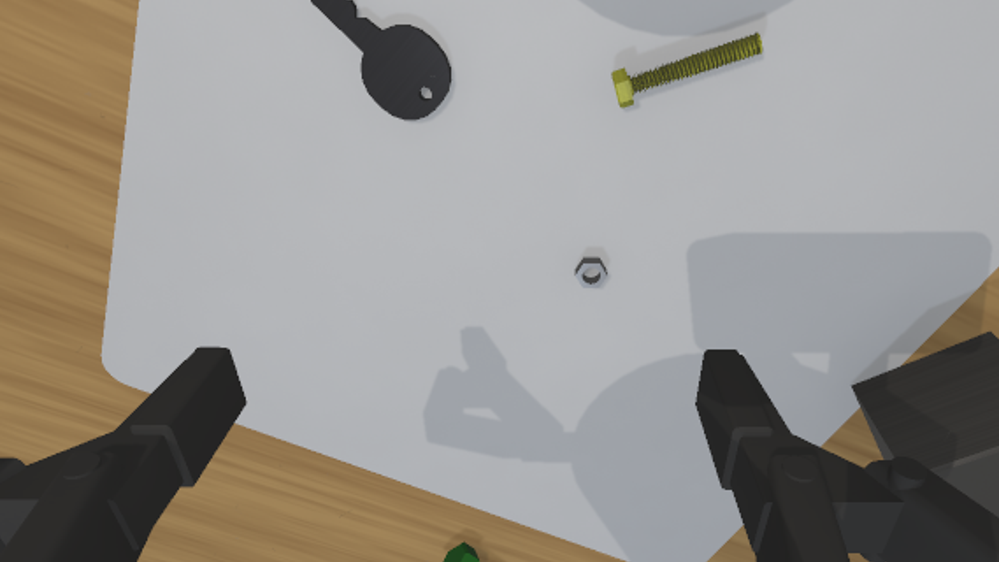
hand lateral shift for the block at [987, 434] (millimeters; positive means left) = -153
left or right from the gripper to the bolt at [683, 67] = right
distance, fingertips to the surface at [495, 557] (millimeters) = 217
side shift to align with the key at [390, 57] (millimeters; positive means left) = 31
